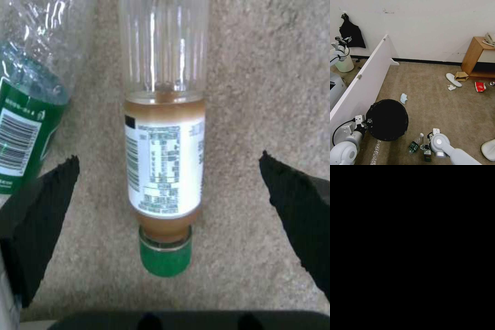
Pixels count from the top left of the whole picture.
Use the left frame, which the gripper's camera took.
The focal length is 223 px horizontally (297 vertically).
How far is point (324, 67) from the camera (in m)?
0.16
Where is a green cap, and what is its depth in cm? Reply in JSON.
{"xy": [166, 260], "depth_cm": 15.2}
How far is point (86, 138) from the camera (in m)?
0.19
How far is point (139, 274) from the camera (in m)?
0.22
